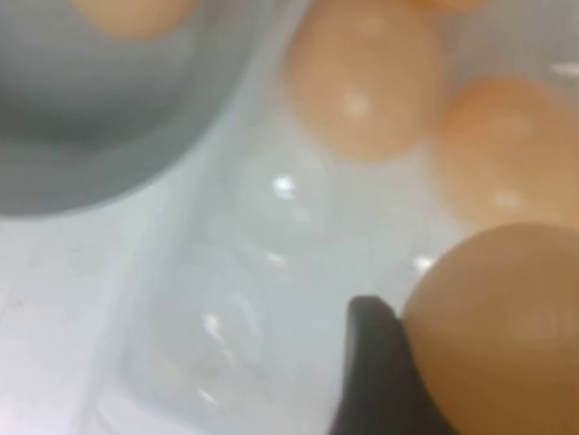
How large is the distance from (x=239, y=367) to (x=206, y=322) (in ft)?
0.064

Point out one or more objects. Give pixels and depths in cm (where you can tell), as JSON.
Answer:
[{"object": "egg", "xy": [535, 337]}, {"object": "bowl", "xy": [16, 156], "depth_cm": 21.0}]

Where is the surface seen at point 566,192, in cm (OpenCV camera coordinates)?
(8.2, -0.8, 22.4)

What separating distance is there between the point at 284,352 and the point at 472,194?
8.2 cm

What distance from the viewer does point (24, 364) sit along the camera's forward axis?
22.9 cm

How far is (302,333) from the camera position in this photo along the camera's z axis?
251 mm

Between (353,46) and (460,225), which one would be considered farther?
(460,225)

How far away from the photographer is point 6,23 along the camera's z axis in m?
0.211

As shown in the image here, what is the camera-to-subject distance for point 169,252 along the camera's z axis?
23.6 centimetres

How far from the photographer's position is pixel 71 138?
219 millimetres

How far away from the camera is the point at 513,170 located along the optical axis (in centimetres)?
22.2

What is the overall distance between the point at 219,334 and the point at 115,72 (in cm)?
9.3

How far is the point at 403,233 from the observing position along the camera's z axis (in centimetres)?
25.4

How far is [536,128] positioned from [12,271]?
0.547 feet

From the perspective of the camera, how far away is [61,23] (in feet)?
0.705

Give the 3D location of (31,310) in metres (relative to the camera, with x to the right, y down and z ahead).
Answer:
(-0.082, 0.030, 0.227)
